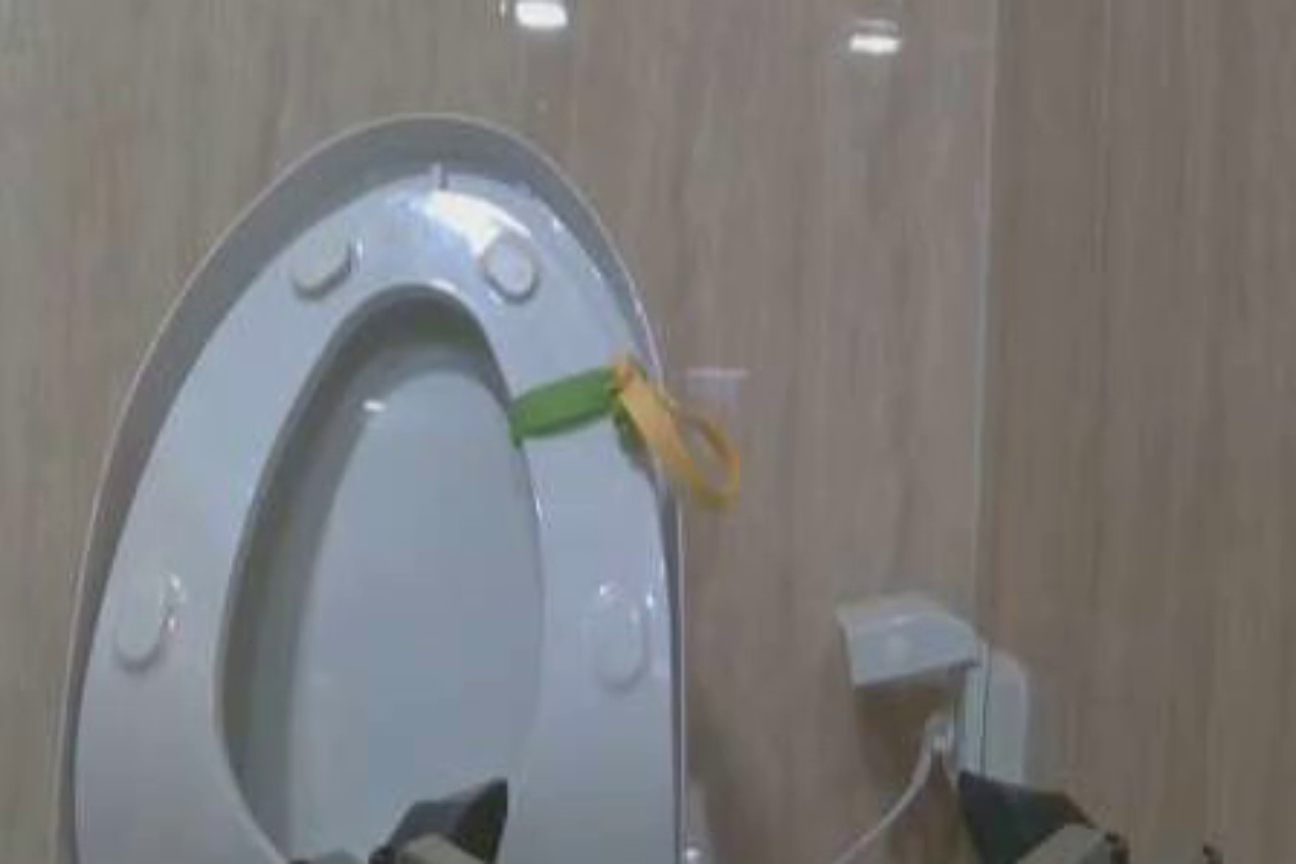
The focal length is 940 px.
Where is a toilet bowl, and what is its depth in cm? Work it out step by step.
Position in the image: (360, 604)
Endpoints: (71, 656), (676, 656)
Apparent span = 676 − 71 = 605 px
Actual span ≈ 37.8 cm
Depth = focal length × actual span / apparent span = 940 × 37.8 / 605 = 58.7 cm
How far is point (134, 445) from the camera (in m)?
0.611
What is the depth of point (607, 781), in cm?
53.7
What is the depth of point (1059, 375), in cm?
74.6
